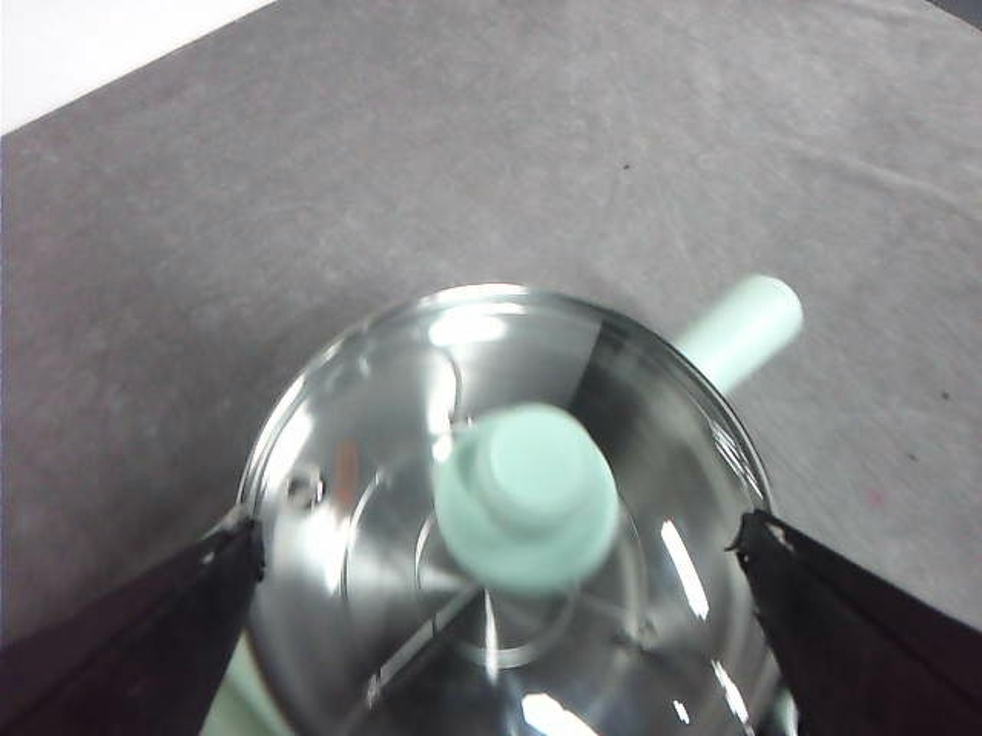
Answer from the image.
Determine the physical width of the knob @ (527, 494). Answer: 46 mm
Which is the far one, the knob @ (527, 494) or the lid @ (367, 462)? Answer: the lid
Give the 3D distance separating the lid @ (367, 462) and the knob @ (527, 494). Answer: 77 mm
